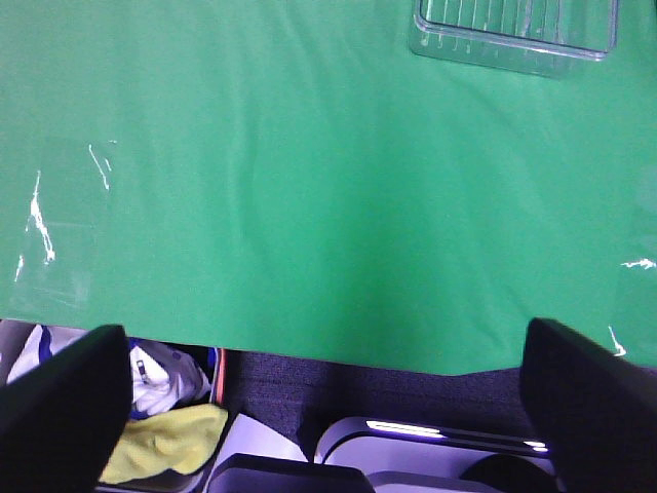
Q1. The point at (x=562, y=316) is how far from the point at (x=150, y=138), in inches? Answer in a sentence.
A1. The straight-line distance between the point at (x=150, y=138) and the point at (x=562, y=316) is 12.2 in.

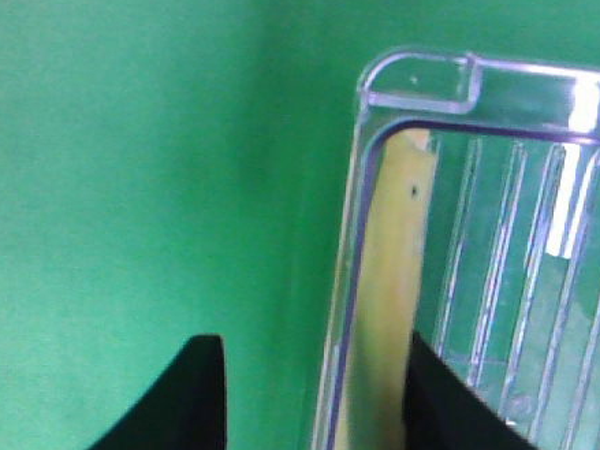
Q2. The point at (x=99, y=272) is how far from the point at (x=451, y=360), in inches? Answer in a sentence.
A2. The straight-line distance between the point at (x=451, y=360) and the point at (x=99, y=272) is 4.0 in.

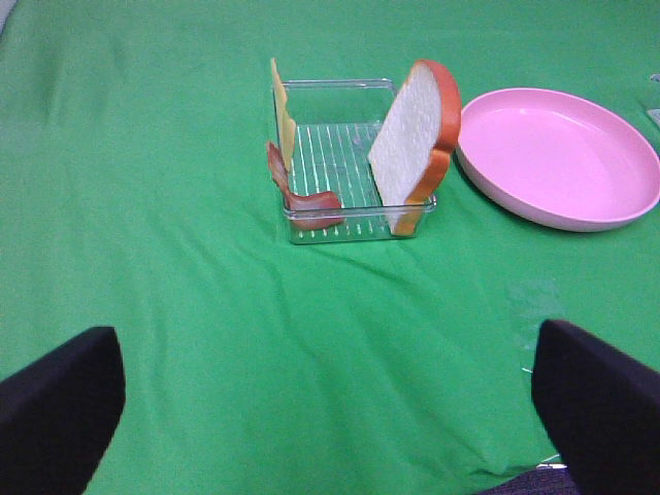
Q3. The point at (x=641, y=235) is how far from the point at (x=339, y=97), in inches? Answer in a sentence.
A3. The straight-line distance between the point at (x=339, y=97) and the point at (x=641, y=235) is 13.3 in.

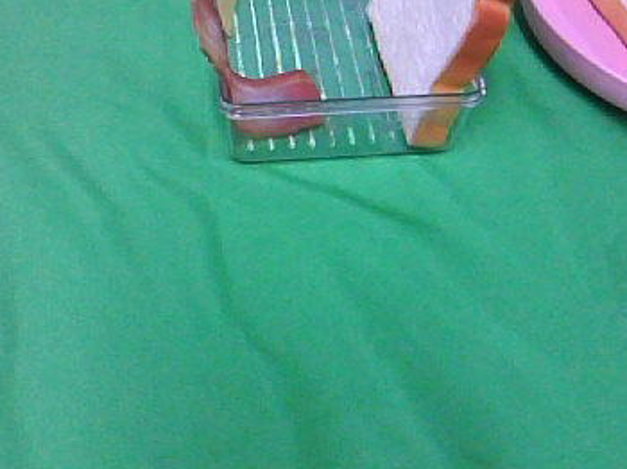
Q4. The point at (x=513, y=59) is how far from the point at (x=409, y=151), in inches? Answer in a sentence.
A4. The straight-line distance between the point at (x=409, y=151) and the point at (x=513, y=59) is 4.0 in.

